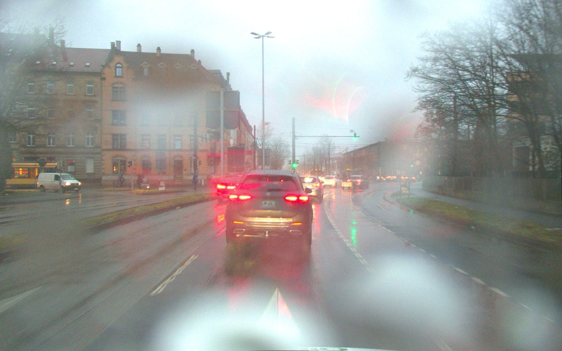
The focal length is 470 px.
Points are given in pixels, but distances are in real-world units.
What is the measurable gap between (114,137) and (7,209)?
129ft

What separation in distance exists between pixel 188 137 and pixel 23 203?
40.4 metres

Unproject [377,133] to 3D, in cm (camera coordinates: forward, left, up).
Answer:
(3100, -602, 244)

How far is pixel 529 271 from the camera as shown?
797 centimetres

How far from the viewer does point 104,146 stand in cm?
6925

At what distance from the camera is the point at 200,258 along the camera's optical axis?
8.96 metres

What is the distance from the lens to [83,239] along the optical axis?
36.6ft

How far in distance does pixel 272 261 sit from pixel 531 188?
15072 mm

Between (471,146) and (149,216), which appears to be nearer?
(149,216)

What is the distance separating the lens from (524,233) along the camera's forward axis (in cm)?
1215

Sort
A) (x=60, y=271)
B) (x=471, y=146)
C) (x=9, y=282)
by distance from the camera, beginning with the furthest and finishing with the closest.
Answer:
(x=471, y=146), (x=60, y=271), (x=9, y=282)

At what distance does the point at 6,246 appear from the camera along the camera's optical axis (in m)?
8.79

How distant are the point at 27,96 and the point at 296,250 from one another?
3557 cm

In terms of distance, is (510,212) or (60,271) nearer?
(60,271)

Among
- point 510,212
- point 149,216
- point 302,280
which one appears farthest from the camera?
point 510,212

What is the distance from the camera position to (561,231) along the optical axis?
1235 cm

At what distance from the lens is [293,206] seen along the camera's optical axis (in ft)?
30.4

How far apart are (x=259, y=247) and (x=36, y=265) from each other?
3942 millimetres

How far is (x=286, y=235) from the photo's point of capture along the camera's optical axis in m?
9.17

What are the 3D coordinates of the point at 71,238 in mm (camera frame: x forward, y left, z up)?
(10912, 4935, -1453)

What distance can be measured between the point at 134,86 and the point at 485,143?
5475 cm

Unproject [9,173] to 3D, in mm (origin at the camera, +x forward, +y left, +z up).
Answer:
(35880, 20928, -63)

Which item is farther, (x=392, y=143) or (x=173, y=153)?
(x=173, y=153)
